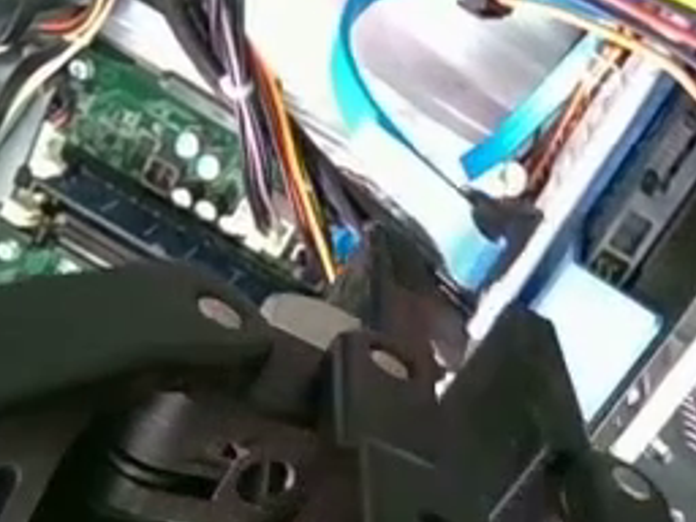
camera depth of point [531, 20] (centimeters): 35
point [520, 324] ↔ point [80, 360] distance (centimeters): 8
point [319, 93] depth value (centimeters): 37
